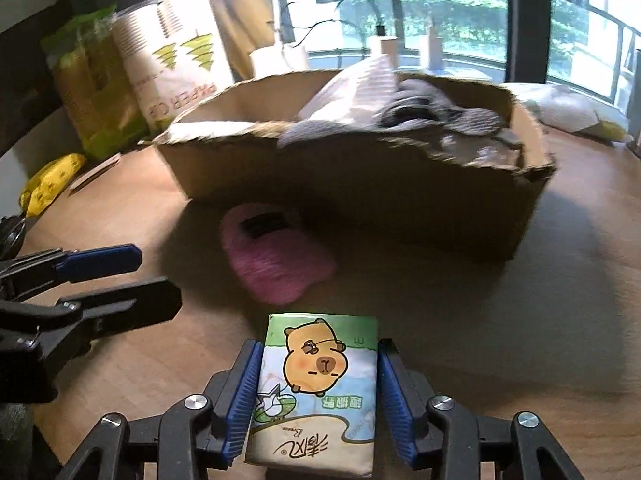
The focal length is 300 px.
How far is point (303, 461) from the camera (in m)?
0.084
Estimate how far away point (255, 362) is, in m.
0.105
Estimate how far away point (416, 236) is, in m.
0.165
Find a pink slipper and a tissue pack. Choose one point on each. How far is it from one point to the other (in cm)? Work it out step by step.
Pink slipper: pixel (274, 261), depth: about 14.0 cm
Tissue pack: pixel (315, 387), depth: about 10.0 cm
Gap in the image plane: about 4.9 cm
Depth gap = 14.0 - 10.0 = 4.0 cm
Distance = sqrt(gap in the image plane^2 + depth gap^2) = sqrt(4.9^2 + 4.0^2) = 6.3 cm
